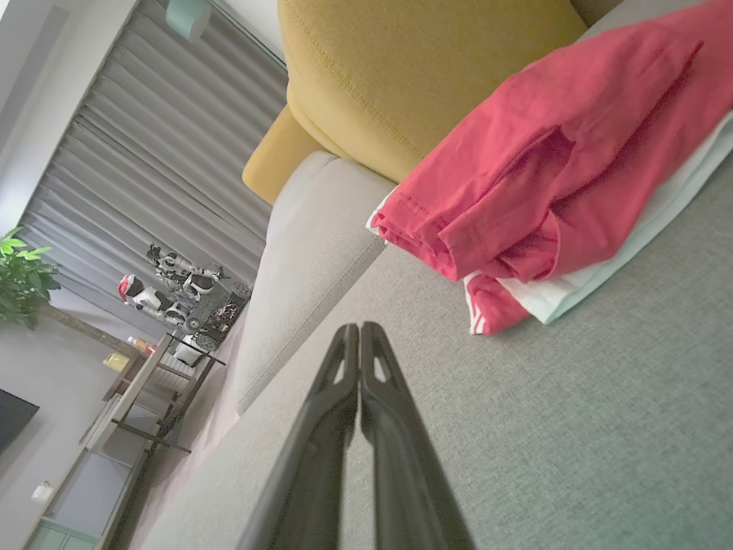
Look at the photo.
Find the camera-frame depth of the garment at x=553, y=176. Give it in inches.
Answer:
7.7 inches from the camera.
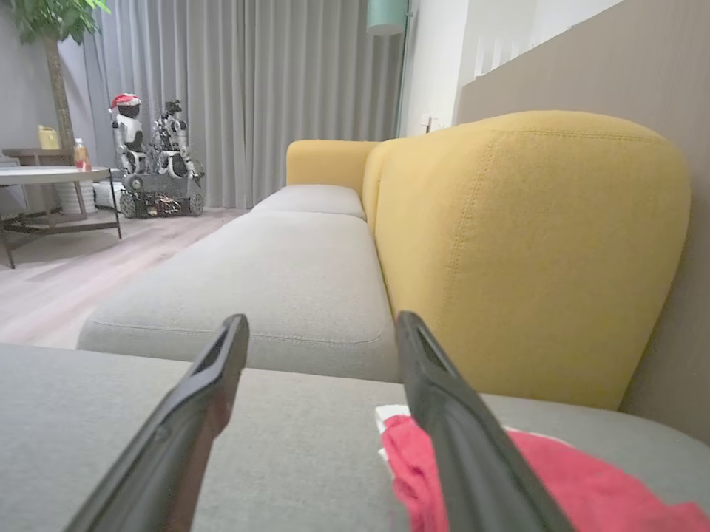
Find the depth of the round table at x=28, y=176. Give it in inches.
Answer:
64.8 inches from the camera.
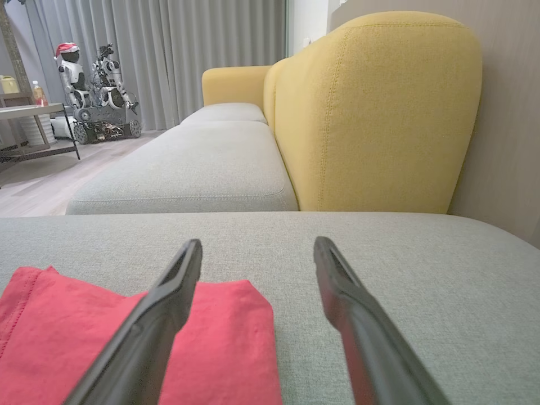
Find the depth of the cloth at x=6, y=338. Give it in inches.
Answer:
6.4 inches from the camera.
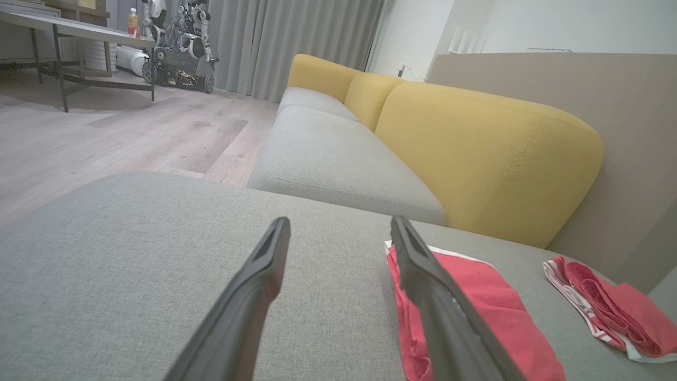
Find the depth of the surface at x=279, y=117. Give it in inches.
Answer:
50.4 inches from the camera.
